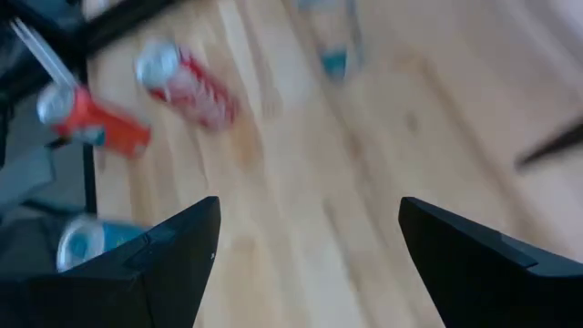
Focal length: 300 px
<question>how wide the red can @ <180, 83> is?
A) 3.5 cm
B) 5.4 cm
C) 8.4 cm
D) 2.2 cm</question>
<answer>B</answer>
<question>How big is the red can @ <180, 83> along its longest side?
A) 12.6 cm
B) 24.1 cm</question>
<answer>A</answer>
